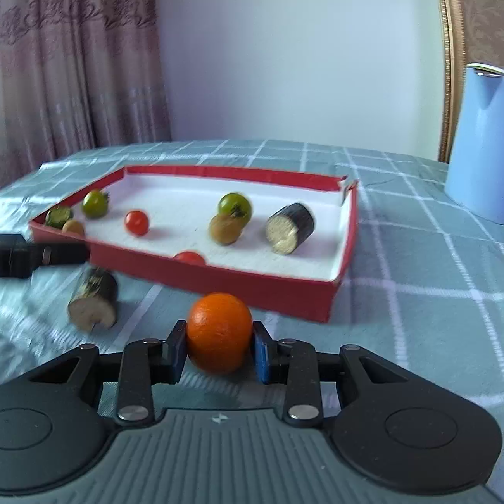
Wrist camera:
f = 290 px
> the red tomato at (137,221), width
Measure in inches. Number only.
1.0
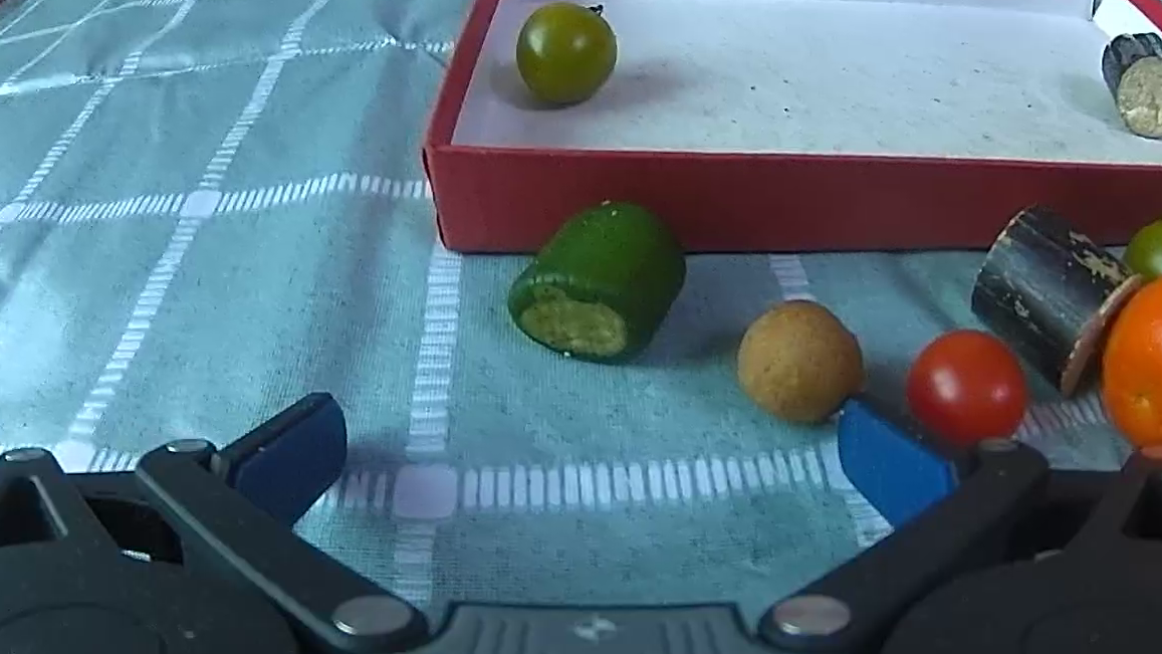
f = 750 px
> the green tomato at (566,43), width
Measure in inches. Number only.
1.3
